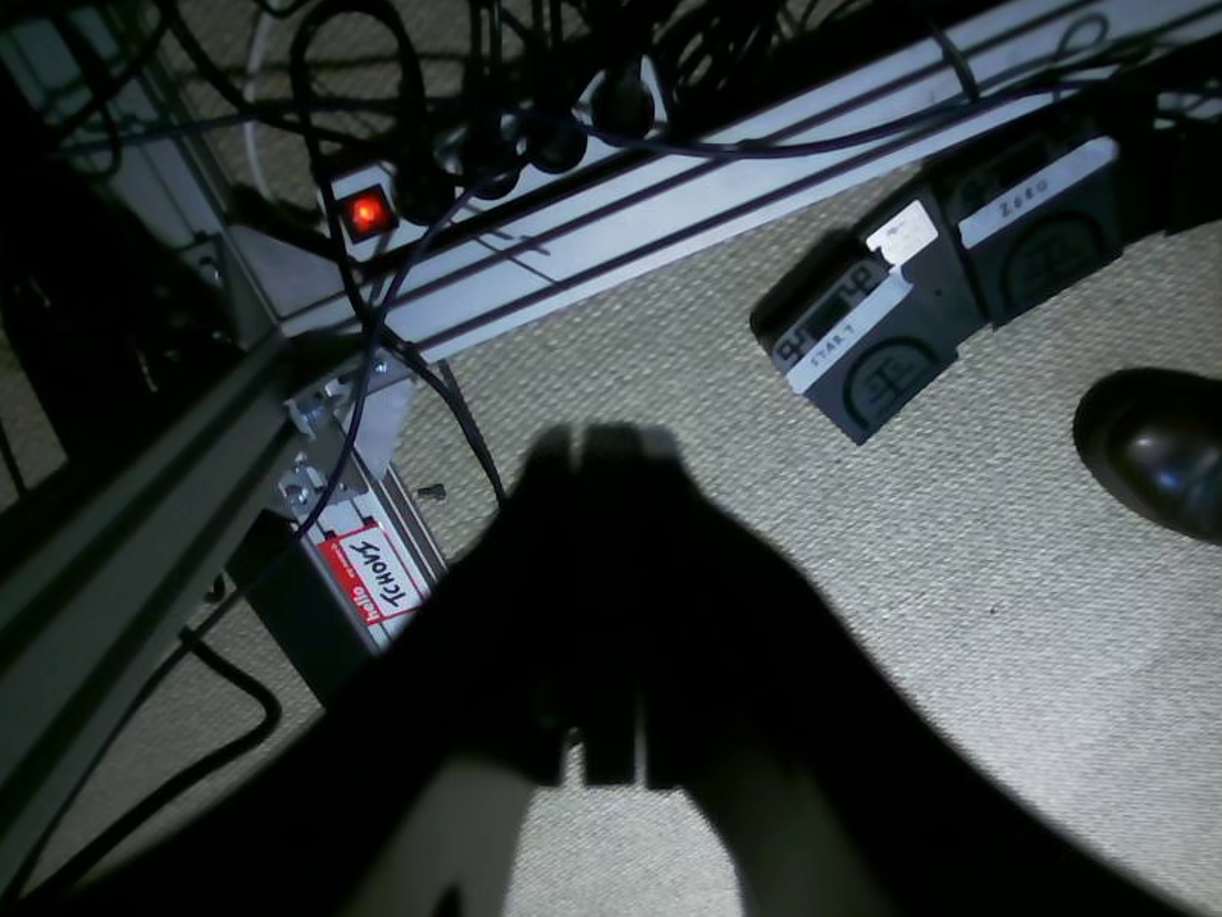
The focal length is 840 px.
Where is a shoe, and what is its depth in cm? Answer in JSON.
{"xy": [1189, 453], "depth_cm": 53.4}
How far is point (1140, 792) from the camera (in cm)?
75.4
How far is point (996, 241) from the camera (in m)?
0.48
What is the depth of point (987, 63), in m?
0.43
